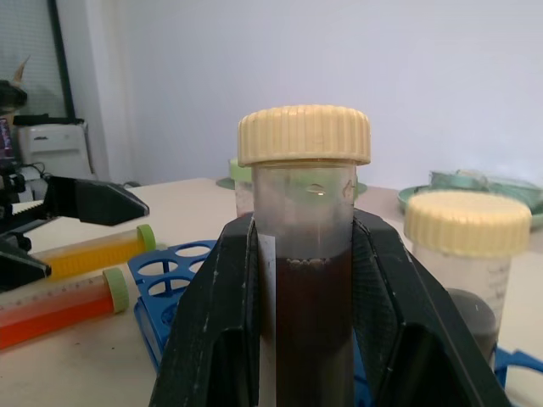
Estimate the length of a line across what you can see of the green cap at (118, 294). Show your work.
Real span: about 3.1 cm
Opposite edges: (111, 269), (123, 309)
Span in the image = sqrt((123 - 111)^2 + (309 - 269)^2) = 42 px
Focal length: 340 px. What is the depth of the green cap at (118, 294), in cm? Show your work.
Depth = focal length * real span / span in the image = 340 * 3.1 / 42 = 25.1 cm
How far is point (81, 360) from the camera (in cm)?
19.8
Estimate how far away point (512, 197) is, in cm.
42.4
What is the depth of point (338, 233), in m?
0.078
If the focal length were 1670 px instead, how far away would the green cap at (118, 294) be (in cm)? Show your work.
Depth = focal length * real span / span in the image = 1670 * 3.1 / 42 = 123.3 cm
